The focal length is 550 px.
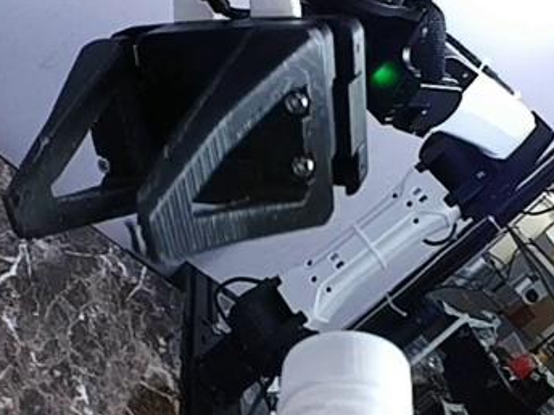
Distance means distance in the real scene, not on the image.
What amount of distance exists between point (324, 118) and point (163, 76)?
0.06 meters

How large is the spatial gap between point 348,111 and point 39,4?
56.9 cm

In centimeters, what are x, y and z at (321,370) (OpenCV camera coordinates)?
(0.8, 2.9, 9.6)

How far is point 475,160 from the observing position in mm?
514

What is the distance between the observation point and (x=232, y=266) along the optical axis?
81.8cm

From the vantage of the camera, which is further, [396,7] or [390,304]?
[390,304]

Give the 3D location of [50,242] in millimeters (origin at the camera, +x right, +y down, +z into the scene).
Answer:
(-252, 37, 581)

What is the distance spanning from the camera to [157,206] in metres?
0.13

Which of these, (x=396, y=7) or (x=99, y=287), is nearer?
(x=396, y=7)

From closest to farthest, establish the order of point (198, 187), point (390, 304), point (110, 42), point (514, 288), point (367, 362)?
point (367, 362), point (198, 187), point (110, 42), point (390, 304), point (514, 288)

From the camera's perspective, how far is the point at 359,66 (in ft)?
0.60

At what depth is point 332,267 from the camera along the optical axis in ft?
1.79

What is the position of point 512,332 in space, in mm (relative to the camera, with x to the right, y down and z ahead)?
(1754, 931, 3796)

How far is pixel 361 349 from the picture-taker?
9.9 centimetres

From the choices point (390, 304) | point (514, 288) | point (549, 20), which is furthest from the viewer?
point (514, 288)

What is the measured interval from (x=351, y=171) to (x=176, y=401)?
1.406 ft

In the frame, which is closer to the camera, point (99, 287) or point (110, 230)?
point (99, 287)

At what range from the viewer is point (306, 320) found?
1.789 feet

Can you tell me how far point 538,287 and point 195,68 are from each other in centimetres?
90.2

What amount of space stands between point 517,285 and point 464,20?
0.50 metres

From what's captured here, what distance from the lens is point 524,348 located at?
3.72 meters

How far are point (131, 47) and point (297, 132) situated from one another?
69 millimetres

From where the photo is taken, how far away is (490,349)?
3551mm
